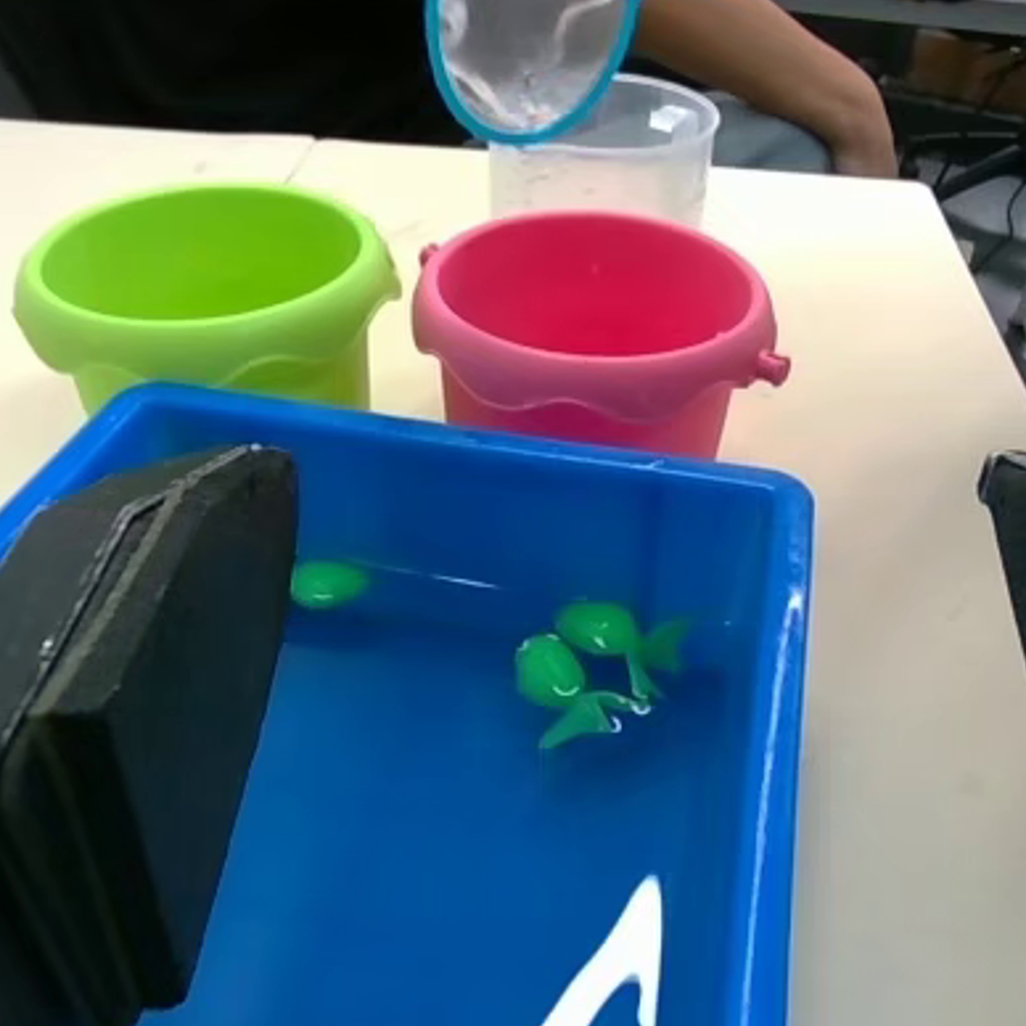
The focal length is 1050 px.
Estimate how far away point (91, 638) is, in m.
0.060
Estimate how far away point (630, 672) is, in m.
0.280
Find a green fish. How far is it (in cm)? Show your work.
Pixel: (596, 628)
Edges: (592, 603), (675, 673)
Size in the image = √((675 - 592)² + (673 - 603)²) = 109 px
True size ≈ 2.9 cm
Depth = focal length × true size / size in the image = 1050 × 2.9 / 109 = 27.9 cm
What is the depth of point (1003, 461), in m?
0.096
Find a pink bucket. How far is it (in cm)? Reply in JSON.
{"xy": [591, 326], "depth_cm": 35.3}
